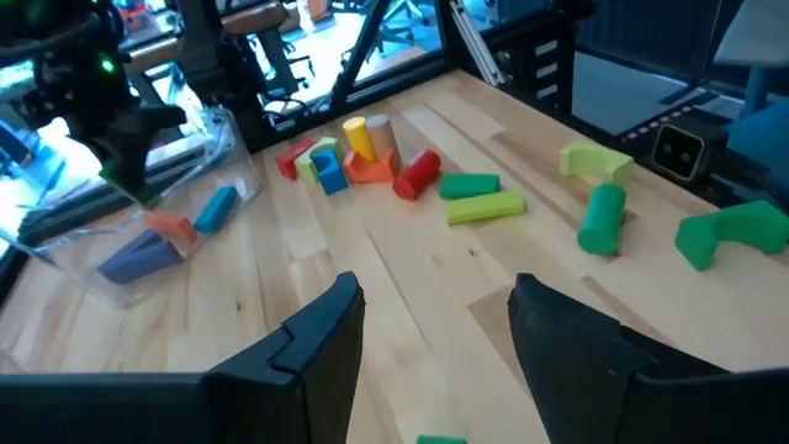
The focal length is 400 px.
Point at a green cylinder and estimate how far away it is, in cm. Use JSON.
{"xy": [600, 226], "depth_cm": 32.1}
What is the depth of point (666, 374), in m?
0.057
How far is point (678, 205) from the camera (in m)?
0.350
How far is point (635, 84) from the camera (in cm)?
209.1
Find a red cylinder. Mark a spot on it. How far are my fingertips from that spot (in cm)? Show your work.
Where the fingertips would meet: at (435, 295), depth ≈ 11.0 cm
Red cylinder: at (421, 173), depth ≈ 44.8 cm
Forward = object depth − fingertip depth = 44.8 − 11.0 = 33.8 cm
Right of the fingertips ≈ 1.5 cm
Down from the fingertips ≈ -7.8 cm
Distance = √(forward² + right² + down²) = √(33.8² + 1.5² + (-7.8)²) = 34.7 cm
